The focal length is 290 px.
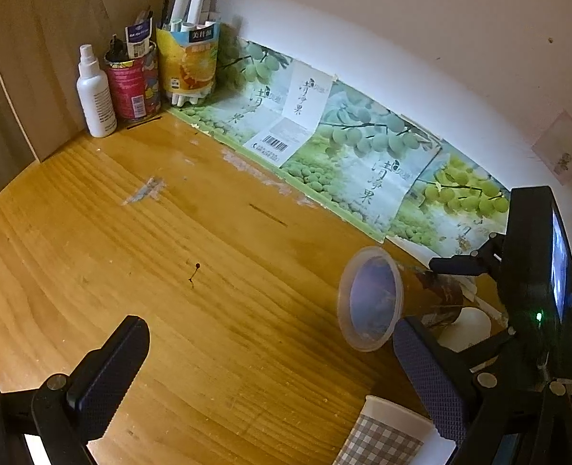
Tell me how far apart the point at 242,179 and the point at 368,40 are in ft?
0.735

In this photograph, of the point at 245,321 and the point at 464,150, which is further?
the point at 464,150

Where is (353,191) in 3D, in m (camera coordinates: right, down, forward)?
(0.086, -0.051, 0.364)

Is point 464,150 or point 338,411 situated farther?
point 464,150

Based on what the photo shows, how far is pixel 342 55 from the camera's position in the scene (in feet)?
0.993

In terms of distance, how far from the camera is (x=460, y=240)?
36.7cm

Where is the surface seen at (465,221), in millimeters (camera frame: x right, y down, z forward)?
(257, -17, 364)

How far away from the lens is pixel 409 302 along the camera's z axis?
21.1cm

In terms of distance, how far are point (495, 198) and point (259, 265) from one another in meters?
0.312

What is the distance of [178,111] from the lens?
0.380 m

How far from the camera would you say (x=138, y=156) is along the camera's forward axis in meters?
0.325

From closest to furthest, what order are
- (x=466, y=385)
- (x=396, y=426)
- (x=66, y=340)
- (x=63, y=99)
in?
(x=466, y=385), (x=396, y=426), (x=66, y=340), (x=63, y=99)

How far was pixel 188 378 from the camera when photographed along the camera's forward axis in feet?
0.712

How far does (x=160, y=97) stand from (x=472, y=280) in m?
0.504

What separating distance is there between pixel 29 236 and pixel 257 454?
328mm

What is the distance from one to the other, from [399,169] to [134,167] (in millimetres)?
343

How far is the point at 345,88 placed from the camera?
1.086ft

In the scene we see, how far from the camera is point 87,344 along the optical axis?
20.7 cm

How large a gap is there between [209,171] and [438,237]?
307 millimetres

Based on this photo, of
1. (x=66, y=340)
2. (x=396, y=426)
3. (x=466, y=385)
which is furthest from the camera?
(x=66, y=340)

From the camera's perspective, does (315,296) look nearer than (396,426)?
No

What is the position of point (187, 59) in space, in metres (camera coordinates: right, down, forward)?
(-0.123, -0.223, 0.315)

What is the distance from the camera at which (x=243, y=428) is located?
0.672ft
